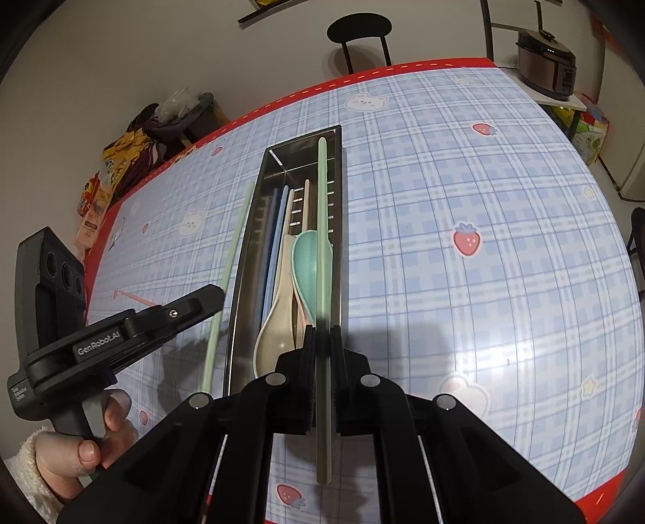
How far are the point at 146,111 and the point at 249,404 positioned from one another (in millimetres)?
1409

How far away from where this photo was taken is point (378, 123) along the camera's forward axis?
0.274 metres

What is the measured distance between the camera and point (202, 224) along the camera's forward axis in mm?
334

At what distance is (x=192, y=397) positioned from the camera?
0.066 metres

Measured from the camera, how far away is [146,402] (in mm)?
256

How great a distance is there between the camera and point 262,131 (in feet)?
1.227

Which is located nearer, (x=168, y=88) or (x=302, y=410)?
(x=302, y=410)

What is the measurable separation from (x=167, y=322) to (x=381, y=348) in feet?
0.496

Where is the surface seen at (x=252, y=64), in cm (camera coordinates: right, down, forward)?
(-31.6, -94.3, 83.0)

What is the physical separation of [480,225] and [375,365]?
147 mm

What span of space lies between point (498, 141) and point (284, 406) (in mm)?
310

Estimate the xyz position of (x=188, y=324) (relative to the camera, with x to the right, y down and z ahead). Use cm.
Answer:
(-8.6, 3.7, 14.3)

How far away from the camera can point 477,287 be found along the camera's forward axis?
6.50 inches

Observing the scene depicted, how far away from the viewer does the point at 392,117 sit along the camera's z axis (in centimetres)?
27.0

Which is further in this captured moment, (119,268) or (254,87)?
(254,87)

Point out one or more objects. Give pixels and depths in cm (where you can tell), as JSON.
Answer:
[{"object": "cream spoon", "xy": [277, 305], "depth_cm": 20.8}, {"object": "rice cooker", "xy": [547, 64]}, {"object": "teal spoon", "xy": [306, 266], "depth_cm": 20.4}, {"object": "black chair", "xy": [358, 31]}]

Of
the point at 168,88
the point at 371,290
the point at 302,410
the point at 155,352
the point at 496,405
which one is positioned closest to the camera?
the point at 302,410

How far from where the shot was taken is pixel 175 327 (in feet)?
0.439
